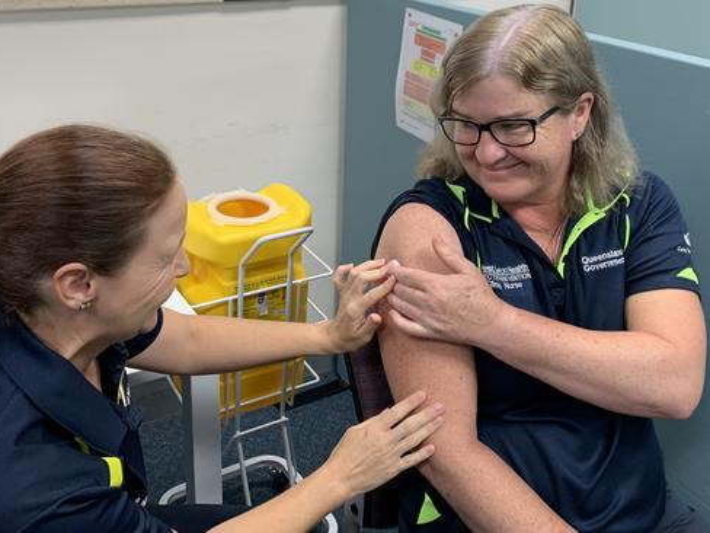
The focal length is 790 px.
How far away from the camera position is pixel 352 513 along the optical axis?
4.79ft

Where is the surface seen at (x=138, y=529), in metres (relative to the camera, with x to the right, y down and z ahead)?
(-0.28, 0.34, 1.02)

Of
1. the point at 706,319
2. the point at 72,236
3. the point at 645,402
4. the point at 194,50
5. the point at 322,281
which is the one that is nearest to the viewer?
the point at 72,236

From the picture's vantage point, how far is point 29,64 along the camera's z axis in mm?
1924

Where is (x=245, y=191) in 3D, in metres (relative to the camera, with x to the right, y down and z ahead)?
(-0.30, -0.21, 2.16)

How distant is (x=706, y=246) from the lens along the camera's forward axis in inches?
60.9

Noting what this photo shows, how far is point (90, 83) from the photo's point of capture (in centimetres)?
202

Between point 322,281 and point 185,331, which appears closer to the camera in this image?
point 185,331

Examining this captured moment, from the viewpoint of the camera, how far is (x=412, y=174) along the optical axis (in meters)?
2.22

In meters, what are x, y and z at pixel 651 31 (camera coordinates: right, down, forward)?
(0.96, -0.76, 2.59)

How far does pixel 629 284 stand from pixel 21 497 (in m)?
1.01

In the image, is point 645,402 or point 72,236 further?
point 645,402

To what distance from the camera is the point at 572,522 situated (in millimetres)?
1319

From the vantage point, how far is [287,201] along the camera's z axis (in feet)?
6.91

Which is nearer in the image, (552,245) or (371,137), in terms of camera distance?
(552,245)

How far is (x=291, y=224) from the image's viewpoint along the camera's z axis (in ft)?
6.57

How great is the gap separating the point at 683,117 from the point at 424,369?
720mm

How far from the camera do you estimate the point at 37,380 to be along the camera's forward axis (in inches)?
39.0

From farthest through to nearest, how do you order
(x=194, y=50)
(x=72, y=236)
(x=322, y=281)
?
(x=322, y=281), (x=194, y=50), (x=72, y=236)

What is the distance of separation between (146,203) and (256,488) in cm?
147

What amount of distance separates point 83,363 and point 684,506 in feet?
3.67

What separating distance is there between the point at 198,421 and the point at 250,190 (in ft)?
3.29

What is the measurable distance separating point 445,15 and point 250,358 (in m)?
0.98
